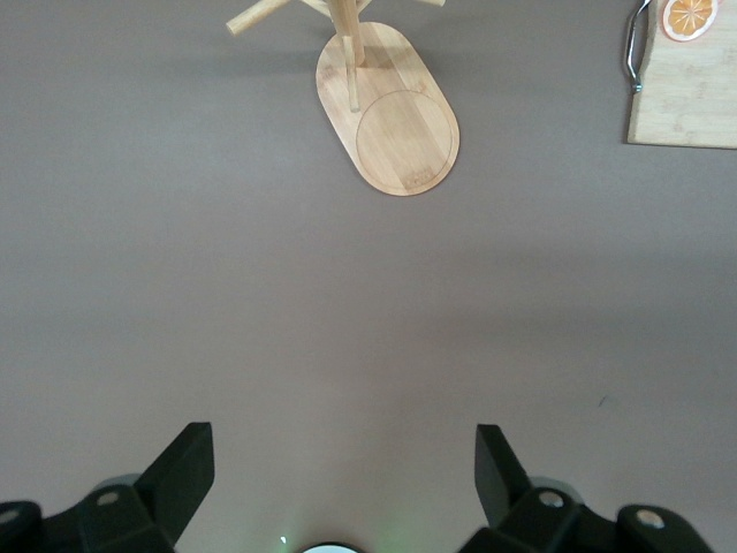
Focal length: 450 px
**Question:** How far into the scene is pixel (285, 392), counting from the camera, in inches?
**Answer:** 25.3 in.

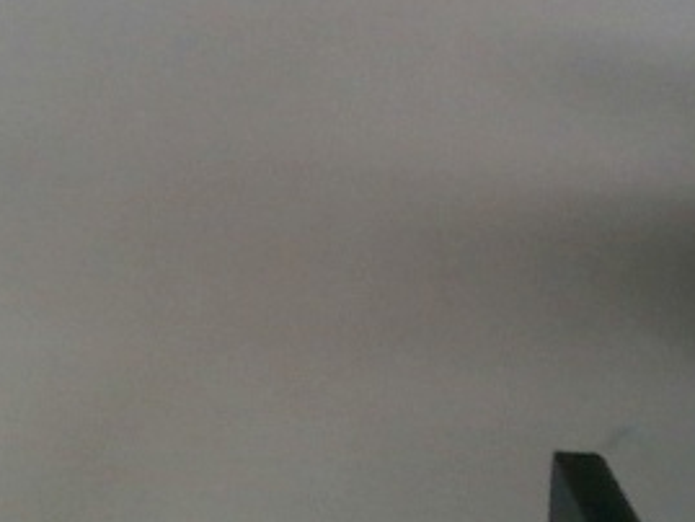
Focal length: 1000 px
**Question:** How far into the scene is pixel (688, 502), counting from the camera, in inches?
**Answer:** 23.7 in.

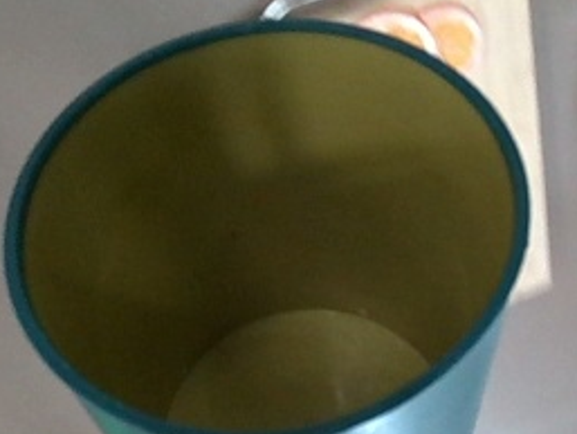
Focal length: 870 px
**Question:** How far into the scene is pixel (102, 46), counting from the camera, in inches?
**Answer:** 20.3 in.

